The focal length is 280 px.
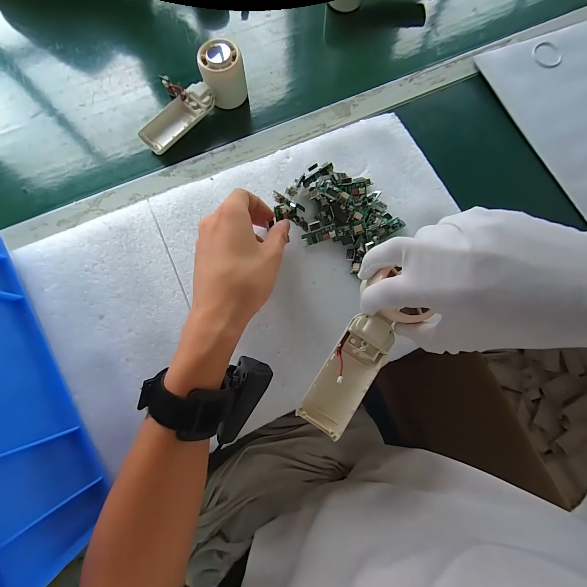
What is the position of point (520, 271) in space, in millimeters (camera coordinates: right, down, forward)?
(129, -12, 157)

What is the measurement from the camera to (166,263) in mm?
298

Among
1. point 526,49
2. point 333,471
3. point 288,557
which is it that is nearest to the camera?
point 288,557

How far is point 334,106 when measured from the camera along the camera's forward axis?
391 millimetres

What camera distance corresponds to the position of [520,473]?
38.4 centimetres

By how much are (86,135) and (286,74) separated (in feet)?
0.974

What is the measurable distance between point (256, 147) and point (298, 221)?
150mm

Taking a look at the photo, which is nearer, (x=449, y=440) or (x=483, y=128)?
(x=483, y=128)

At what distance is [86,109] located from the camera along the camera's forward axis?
1.272 feet

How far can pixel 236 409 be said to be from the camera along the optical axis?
228 millimetres

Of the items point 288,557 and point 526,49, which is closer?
point 288,557

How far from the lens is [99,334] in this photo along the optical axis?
0.281m

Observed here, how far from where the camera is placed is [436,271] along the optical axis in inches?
6.91

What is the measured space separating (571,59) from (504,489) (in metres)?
0.593

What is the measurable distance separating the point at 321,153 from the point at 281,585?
43.1 cm

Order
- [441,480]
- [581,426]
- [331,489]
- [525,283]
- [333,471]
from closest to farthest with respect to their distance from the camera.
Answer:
[525,283]
[441,480]
[331,489]
[333,471]
[581,426]

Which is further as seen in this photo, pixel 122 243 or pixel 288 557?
pixel 122 243

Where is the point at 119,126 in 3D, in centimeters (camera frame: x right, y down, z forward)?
(-24.3, -23.2, 38.5)

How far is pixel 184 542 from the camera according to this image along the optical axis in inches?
7.96

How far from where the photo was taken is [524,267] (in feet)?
0.514

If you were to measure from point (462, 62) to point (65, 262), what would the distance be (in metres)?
0.606

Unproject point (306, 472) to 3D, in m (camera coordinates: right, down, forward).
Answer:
(0.017, 0.236, 0.364)

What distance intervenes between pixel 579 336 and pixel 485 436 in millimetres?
356
